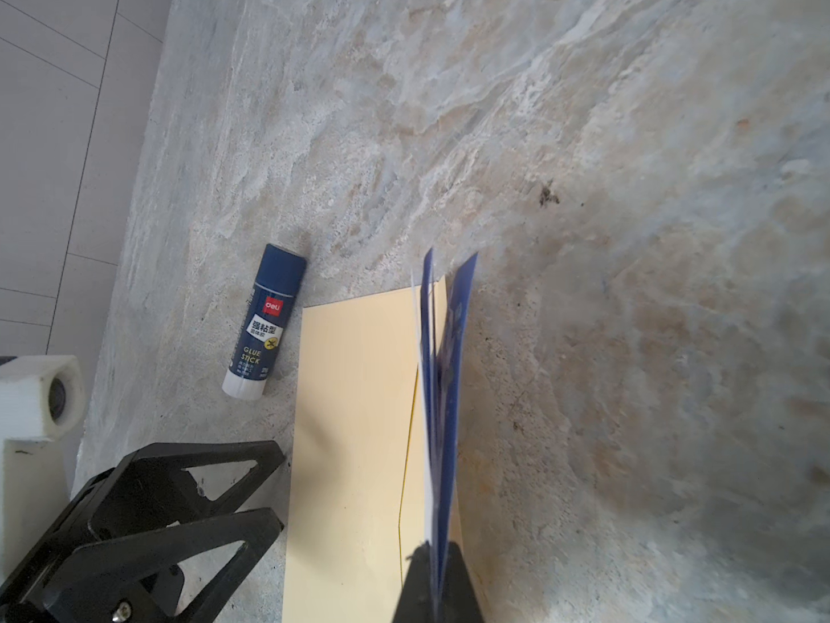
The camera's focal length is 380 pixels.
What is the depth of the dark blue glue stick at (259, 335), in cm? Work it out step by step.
Real size ≈ 9.6 cm
Opposite edges: (239, 398), (288, 252)
Size in the image = √((288 − 239)² + (398 − 252)²) = 154 px
Distance from the camera = focal length × real size ÷ size in the image = 380 × 9.6 ÷ 154 = 23.7 cm
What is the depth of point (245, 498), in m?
0.243
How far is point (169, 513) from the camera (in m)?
0.230
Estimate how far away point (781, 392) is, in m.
0.112
